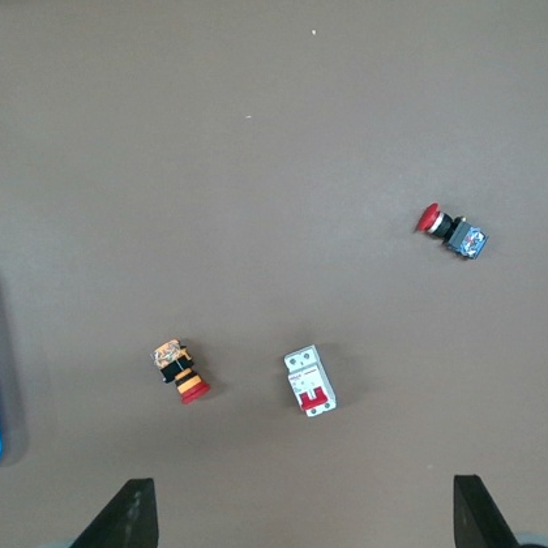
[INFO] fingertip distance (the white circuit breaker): 16 inches
